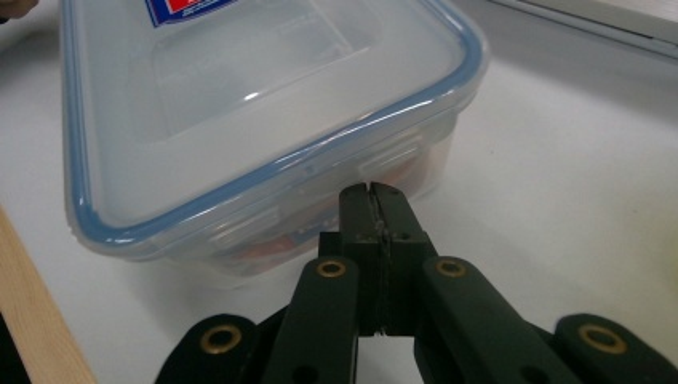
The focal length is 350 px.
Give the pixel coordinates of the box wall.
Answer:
(331, 210)

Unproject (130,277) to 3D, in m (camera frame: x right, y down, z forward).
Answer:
(-0.094, 0.038, 0.157)

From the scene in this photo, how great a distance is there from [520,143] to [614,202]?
0.139ft

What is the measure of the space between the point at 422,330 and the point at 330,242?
1.16 inches

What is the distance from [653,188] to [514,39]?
9.9 centimetres

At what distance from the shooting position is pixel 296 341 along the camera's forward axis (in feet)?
0.174

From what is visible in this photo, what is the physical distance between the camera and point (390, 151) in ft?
0.336

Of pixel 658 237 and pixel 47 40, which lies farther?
pixel 47 40

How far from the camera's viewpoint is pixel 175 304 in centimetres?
14.7

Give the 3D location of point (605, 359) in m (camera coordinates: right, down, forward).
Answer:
(0.039, 0.024, 0.051)

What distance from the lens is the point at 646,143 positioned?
145 millimetres

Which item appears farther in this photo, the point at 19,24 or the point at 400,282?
the point at 19,24

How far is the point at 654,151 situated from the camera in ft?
0.469

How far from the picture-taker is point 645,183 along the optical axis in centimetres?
13.7

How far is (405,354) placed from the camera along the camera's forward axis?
12.5 centimetres

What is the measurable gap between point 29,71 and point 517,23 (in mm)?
317

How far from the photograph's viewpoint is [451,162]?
0.512ft

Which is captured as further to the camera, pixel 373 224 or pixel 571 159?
pixel 571 159
